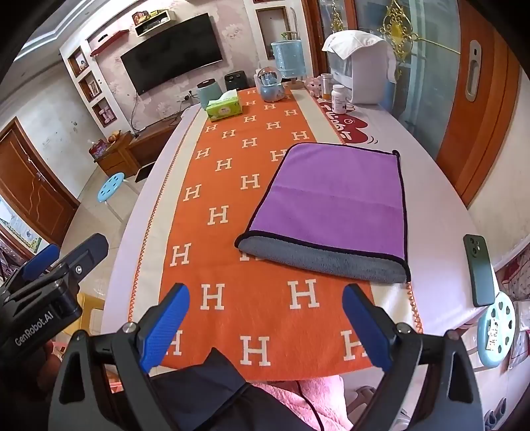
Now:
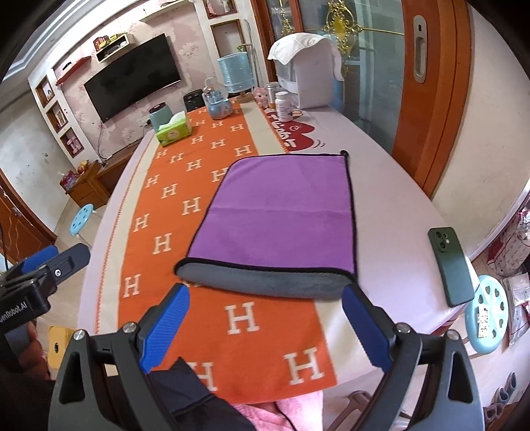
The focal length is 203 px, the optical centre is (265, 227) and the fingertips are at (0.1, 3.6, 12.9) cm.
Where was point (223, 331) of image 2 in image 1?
[284, 305]
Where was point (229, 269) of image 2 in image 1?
[295, 246]
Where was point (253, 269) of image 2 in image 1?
[319, 248]
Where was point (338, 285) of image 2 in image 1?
[393, 271]
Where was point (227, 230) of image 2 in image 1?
[290, 209]
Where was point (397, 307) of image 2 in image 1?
[435, 299]
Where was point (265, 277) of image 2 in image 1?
[330, 257]
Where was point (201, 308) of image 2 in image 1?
[262, 282]
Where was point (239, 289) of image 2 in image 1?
[303, 266]
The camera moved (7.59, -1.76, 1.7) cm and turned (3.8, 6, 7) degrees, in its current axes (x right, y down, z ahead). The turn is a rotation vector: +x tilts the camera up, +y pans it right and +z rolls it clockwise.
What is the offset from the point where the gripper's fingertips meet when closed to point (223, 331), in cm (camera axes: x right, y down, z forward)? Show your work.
In image 1: (284, 305)
Lens distortion: too large to triangulate
Depth by eye: about 26.9 cm
Right of the camera: about -6.2 cm
Down from the camera: about 15.3 cm
Offset = (right, down, depth) - fingertips = (-6.2, 15.3, 26.9) - (0.1, 3.6, 12.9) = (-6.3, 11.7, 14.0) cm
Between the fingers? no
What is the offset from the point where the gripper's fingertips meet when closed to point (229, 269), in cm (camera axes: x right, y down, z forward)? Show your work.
In image 1: (295, 246)
Lens distortion: small
Corrected for the turn = (295, 246) rotated by (-3.8, -6, -7) degrees = (277, 257)
Shift in x = 277 - 229 = 48 px
Pixels from centre = 277 - 265 = 12 px
Depth = (focal length * move right - pixels from centre * move ahead) / shift = (203 * 7.59 - 12 * 1.7) / 48 = (1540.77 - 20.4) / 48 = 1520.37 / 48 = 31.7 cm
Right of the camera: about -5.8 cm
Down from the camera: about 6.7 cm
Offset = (right, down, depth) - fingertips = (-5.8, 6.7, 31.7) - (0.1, 3.6, 12.9) = (-5.9, 3.1, 18.8) cm
Between the fingers? no
